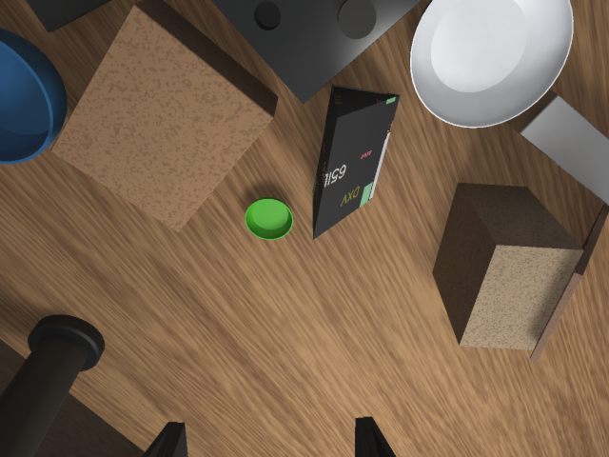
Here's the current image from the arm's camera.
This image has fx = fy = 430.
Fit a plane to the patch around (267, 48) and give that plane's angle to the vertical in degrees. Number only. 90
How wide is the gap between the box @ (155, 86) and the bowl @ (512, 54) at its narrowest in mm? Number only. 114
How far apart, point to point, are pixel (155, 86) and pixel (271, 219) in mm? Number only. 182
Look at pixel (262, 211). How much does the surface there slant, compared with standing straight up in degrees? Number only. 90
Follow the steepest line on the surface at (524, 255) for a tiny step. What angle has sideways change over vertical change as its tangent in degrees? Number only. 90
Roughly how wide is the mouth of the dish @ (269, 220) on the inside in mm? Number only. 48
